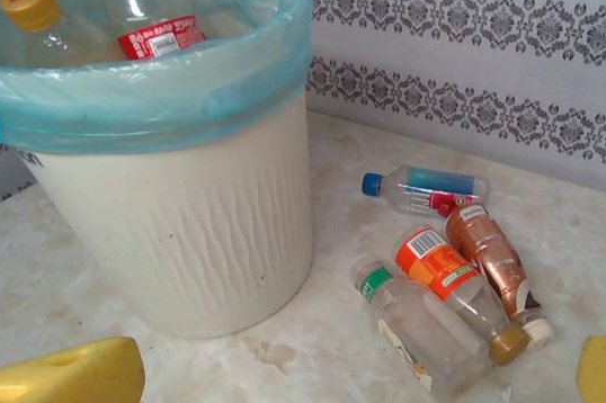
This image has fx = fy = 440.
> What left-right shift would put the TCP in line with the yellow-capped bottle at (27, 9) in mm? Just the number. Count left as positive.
212
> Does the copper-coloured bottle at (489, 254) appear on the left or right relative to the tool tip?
right
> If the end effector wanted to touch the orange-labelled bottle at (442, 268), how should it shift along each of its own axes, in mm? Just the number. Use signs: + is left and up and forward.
-85, -189, 296
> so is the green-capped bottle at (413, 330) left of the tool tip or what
no
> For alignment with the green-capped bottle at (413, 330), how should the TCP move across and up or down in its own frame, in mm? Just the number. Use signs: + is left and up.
-52, -216
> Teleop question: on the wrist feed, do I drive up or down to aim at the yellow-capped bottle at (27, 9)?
up
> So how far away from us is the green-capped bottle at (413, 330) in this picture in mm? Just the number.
402
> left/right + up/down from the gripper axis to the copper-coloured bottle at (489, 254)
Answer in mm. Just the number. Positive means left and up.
-138, -188
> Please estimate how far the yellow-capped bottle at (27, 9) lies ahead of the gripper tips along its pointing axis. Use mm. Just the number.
237
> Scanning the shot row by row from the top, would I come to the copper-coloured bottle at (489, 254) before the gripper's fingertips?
yes
